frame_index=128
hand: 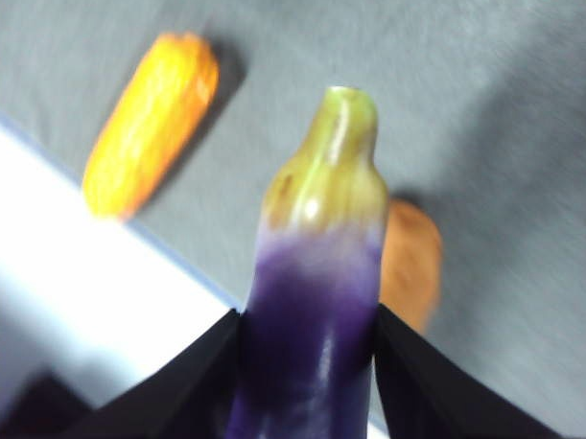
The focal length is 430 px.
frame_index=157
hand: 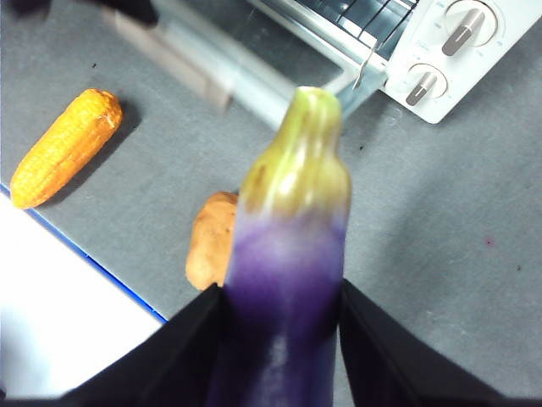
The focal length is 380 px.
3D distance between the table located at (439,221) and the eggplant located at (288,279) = 33 centimetres
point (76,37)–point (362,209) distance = 37 centimetres
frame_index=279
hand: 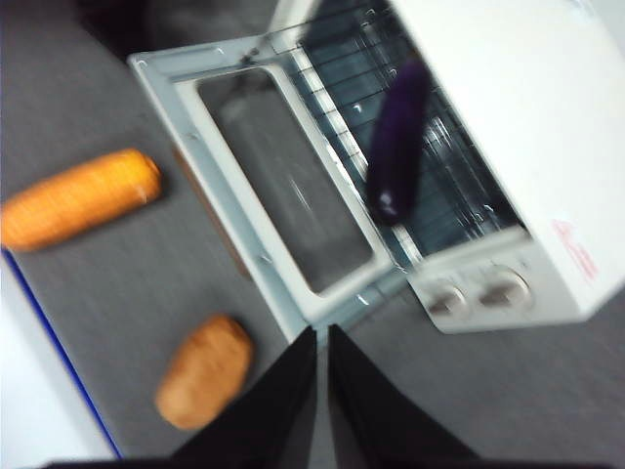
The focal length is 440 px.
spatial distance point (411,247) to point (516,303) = 12 centimetres
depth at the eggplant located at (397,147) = 41 centimetres
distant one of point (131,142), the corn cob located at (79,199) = point (131,142)
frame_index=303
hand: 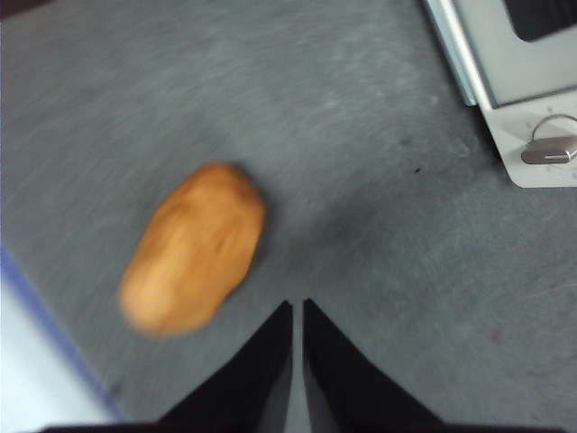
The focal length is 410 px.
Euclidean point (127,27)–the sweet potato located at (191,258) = 14 centimetres
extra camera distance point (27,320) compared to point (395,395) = 15 centimetres
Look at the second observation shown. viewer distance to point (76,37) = 43 centimetres
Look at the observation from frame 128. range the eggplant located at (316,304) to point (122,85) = 27 centimetres
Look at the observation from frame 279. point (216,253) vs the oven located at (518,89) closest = the oven located at (518,89)
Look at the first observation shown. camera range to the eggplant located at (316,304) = 10 centimetres
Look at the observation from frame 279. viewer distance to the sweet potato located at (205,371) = 35 centimetres
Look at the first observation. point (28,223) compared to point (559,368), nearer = point (559,368)
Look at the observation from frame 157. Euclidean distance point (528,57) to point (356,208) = 27 centimetres
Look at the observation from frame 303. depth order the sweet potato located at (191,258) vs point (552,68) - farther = point (552,68)
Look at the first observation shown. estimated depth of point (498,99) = 26 centimetres
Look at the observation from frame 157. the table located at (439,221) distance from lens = 39 centimetres
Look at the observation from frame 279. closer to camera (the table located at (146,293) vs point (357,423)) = point (357,423)
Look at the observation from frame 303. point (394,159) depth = 30 centimetres
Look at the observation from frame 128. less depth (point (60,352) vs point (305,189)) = point (305,189)
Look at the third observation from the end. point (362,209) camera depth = 39 centimetres
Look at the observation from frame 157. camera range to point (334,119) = 11 centimetres
